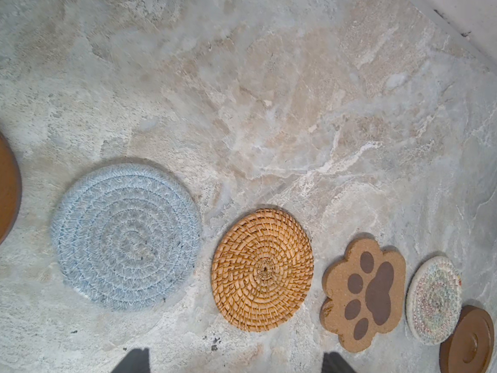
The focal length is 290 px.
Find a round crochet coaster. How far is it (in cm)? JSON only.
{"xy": [125, 220], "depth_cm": 21.5}
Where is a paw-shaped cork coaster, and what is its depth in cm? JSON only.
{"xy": [363, 283], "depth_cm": 31.4}
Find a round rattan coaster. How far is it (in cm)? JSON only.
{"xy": [263, 258], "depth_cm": 26.3}
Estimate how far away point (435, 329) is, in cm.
36.8
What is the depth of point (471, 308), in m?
0.40
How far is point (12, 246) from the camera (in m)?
0.19
